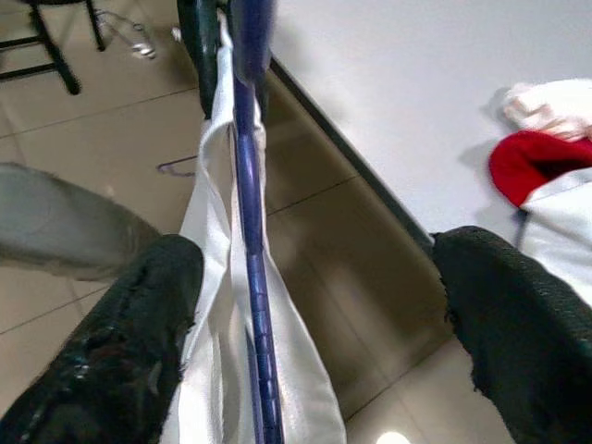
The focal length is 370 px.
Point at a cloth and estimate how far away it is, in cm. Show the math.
Location: (146, 309)
Edges: (78, 326), (169, 402)
Apparent size = √((169 − 78)² + (402 − 326)²) = 119 px
Actual size ≈ 2.2 cm
Distance = focal length × actual size / apparent size = 370 × 2.2 / 119 = 6.8 cm
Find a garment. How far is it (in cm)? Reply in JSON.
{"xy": [543, 171], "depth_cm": 30.9}
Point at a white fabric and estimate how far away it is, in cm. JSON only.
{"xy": [556, 108], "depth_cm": 35.6}
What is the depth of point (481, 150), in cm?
34.7
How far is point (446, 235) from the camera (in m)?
0.096
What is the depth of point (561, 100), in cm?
37.2
